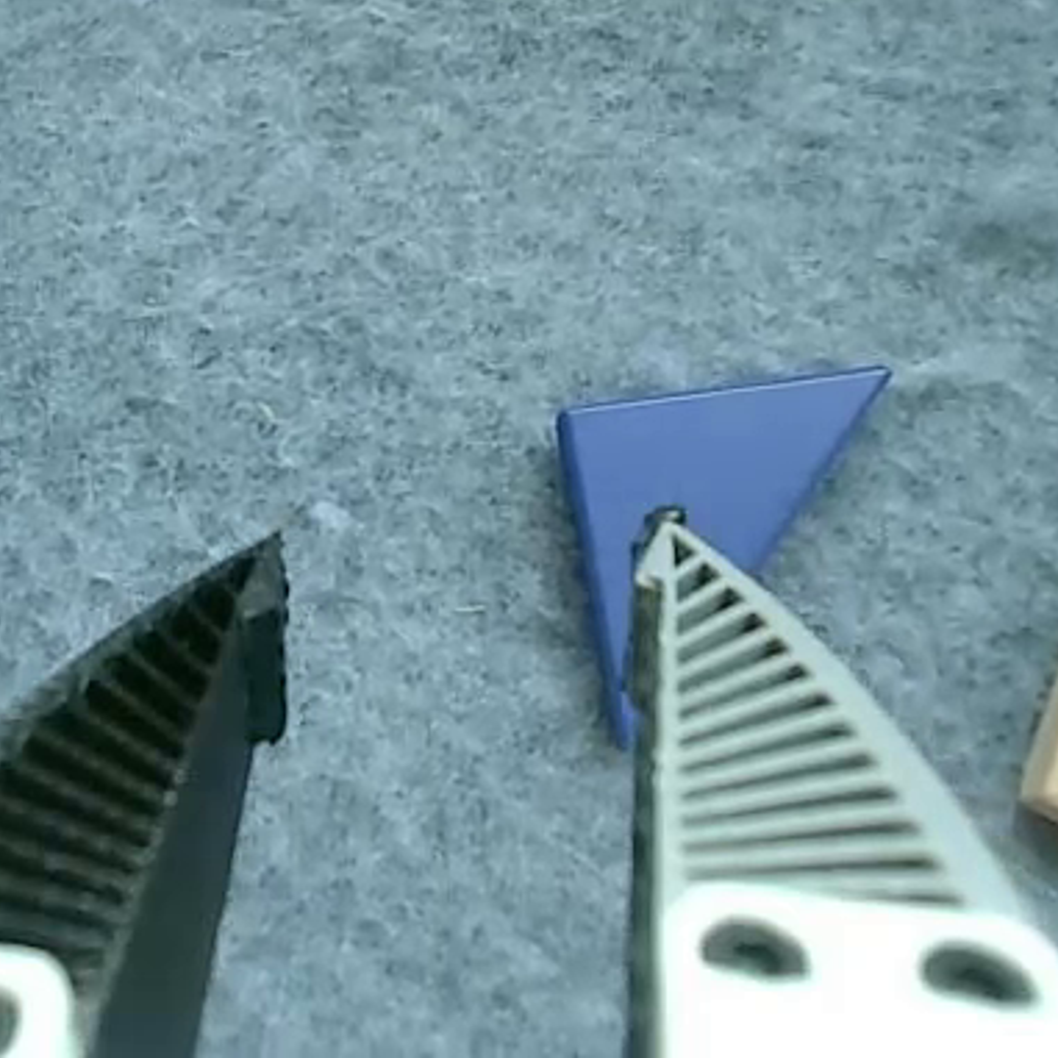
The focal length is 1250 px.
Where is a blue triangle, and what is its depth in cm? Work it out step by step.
Location: (703, 459)
Edge pixels: (560, 416), (759, 562)
Size in pixels = √((759 - 560)² + (562 - 416)²) = 247 px
Actual size ≈ 3.3 cm
Depth = focal length · actual size / size in pixels = 1250 · 3.3 / 247 = 16.7 cm
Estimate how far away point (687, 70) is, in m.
0.202
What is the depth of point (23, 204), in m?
0.206
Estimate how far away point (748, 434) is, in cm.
17.4
